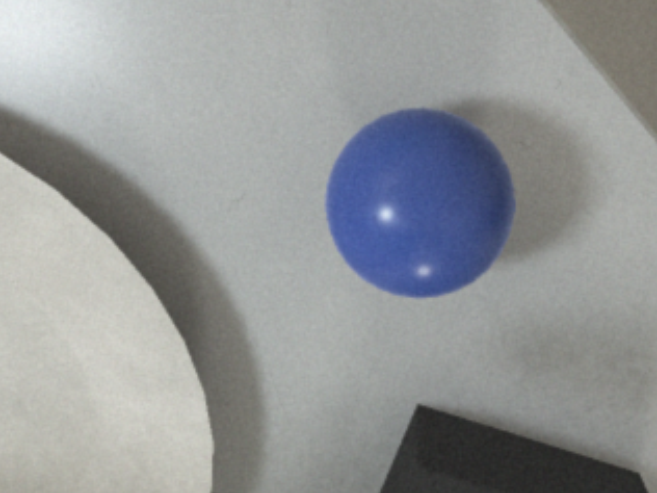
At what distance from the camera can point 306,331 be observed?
23.9 centimetres

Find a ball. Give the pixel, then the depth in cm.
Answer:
[421,202], 15.8 cm

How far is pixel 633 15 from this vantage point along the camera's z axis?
0.974m

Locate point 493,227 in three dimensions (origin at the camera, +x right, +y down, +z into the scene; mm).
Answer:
(46, -5, 164)

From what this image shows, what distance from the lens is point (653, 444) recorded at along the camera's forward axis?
23.5cm

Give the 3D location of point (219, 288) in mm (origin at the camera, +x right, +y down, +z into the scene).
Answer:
(-38, 15, 238)

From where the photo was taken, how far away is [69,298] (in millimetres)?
237

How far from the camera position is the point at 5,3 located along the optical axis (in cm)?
21.3

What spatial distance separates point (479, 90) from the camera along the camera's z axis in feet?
0.652

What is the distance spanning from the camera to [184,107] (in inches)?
8.50

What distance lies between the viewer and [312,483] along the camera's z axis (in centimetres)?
26.4
